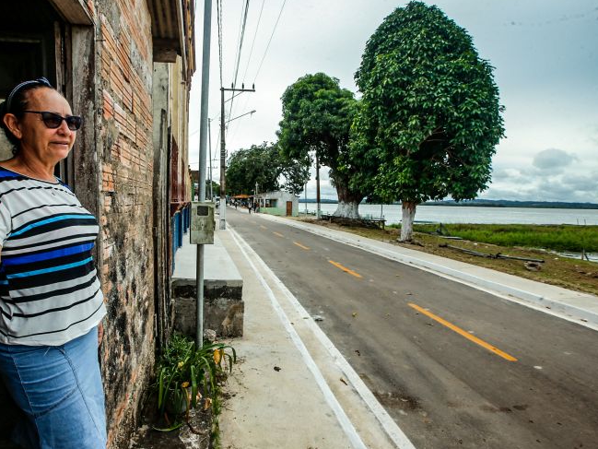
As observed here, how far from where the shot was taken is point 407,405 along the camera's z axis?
399 cm

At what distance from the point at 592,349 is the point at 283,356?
4773mm

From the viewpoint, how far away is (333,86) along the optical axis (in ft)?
90.0

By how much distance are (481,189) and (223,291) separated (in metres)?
14.6

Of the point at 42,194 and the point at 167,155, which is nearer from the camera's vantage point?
the point at 42,194

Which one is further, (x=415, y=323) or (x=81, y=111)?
(x=415, y=323)

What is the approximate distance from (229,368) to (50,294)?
3298mm

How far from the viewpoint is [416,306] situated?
24.8 ft

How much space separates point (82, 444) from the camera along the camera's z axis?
1441mm

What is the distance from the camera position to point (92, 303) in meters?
1.55

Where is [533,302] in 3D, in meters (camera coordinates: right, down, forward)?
(5.07, 1.71, 8.23)

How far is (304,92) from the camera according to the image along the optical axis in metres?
27.2

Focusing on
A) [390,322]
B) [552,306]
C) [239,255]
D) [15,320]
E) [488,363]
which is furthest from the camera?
[239,255]

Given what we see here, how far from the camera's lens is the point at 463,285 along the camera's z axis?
31.7ft

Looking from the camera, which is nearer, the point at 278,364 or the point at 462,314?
the point at 278,364

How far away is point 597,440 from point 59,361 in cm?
468

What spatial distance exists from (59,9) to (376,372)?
4733mm

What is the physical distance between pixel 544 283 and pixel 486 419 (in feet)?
24.5

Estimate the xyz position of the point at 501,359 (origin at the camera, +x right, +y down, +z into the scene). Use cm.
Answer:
(285, 191, 531)

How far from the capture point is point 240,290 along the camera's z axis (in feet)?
17.1

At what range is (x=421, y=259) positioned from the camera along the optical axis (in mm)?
12773

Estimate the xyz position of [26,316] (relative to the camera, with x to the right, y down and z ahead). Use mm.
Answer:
(-1027, 347, 1267)

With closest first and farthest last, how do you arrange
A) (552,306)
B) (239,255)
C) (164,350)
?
(164,350), (552,306), (239,255)
